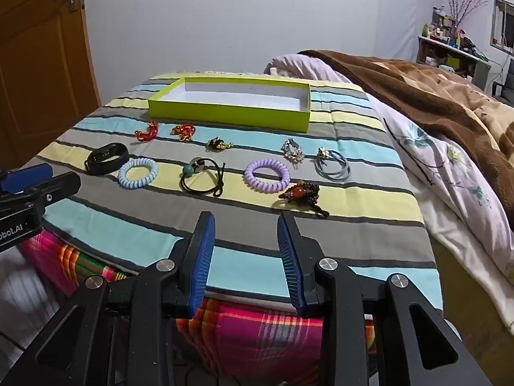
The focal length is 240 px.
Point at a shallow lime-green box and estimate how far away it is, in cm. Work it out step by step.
Pixel: (229, 92)
Opposite edges: (156, 93), (310, 107)
Apparent span = sqrt((310 - 156)^2 + (107 - 93)^2) = 155 px
Actual span: about 29.5 cm
Distance = focal length * actual span / apparent span = 240 * 29.5 / 155 = 45.7 cm
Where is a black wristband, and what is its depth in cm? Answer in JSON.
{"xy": [96, 165], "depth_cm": 27.4}
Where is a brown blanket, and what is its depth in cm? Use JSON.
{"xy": [423, 94], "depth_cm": 58.5}
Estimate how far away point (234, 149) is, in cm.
32.2
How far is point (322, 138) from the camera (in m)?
0.343
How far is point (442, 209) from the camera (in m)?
0.350
